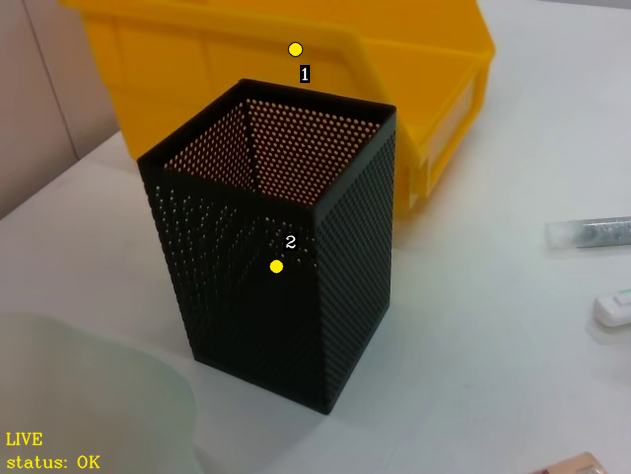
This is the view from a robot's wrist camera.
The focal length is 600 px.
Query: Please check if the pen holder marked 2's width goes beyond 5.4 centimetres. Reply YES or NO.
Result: YES
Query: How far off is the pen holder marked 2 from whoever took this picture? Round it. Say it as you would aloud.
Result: twenty-one centimetres
